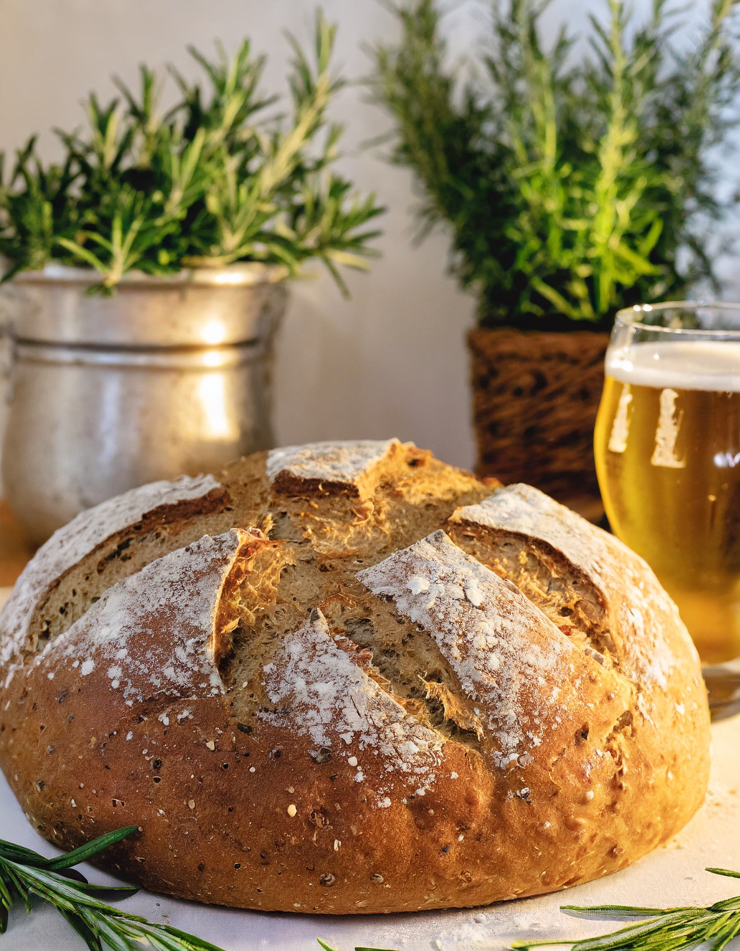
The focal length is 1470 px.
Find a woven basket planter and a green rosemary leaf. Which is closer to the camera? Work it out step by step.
Woven basket planter: pixel (538, 410), depth ≈ 80.3 cm
Green rosemary leaf: pixel (89, 848), depth ≈ 45.4 cm
Comparison: 45.4 < 80.3
Answer: green rosemary leaf
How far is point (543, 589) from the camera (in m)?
0.518
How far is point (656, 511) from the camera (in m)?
0.616
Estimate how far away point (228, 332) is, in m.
0.734
